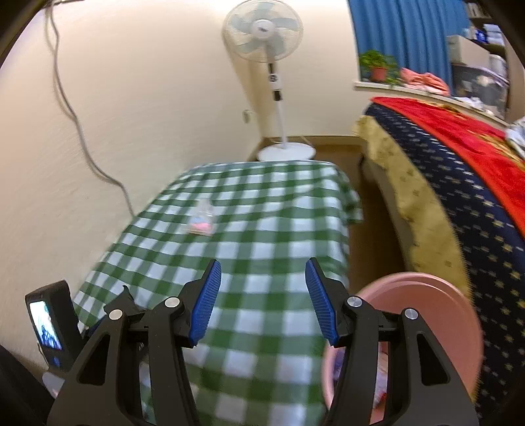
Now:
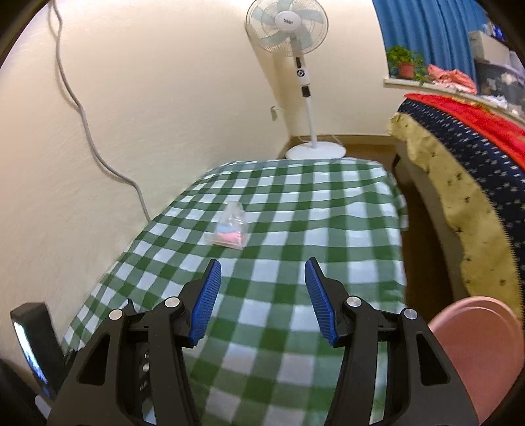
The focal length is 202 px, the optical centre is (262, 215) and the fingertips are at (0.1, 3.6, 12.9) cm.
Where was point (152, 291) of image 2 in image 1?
[138, 271]
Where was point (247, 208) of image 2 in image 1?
[216, 203]
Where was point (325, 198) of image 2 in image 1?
[280, 194]
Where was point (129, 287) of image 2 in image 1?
[119, 271]
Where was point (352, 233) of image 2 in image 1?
[297, 221]
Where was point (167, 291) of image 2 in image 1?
[151, 271]
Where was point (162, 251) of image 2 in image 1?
[146, 240]
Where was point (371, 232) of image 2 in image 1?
[313, 220]
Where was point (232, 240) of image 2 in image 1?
[202, 228]
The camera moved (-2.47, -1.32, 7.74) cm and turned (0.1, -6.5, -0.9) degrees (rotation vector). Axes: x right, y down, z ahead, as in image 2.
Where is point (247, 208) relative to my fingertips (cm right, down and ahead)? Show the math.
Match in image 1: (216, 203)
Lens distortion: small
Without the rotation = (216, 203) rotated by (-0.1, 6.5, 0.9) degrees = (240, 203)
Shift in x = 240 - 247 = -7 px, too small to triangulate
Depth by eye: about 38.3 cm
Right of the camera = (x - centre x) * depth / focal length = (247 - 262) * 38.3 / 202 = -2.8 cm
Down from the camera = (y - centre y) * depth / focal length = (208 - 215) * 38.3 / 202 = -1.3 cm
From the fingertips = (right, down, depth) - fingertips = (-2.8, -1.3, 38.3) - (0.1, 3.6, 12.9) = (-2.9, -4.9, 25.4) cm
Would the fingertips close on that exact spot? no
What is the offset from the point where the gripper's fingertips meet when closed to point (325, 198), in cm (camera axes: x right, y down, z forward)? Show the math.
Match in image 1: (280, 194)
Lens distortion: too large to triangulate
Depth by eye: about 34.4 cm
Right of the camera: about 11.3 cm
Down from the camera: about -3.0 cm
From the fingertips = (right, down, depth) - fingertips = (11.3, -3.0, 34.4) - (0.1, 3.6, 12.9) = (11.2, -6.6, 21.5) cm
Would the fingertips close on that exact spot? no
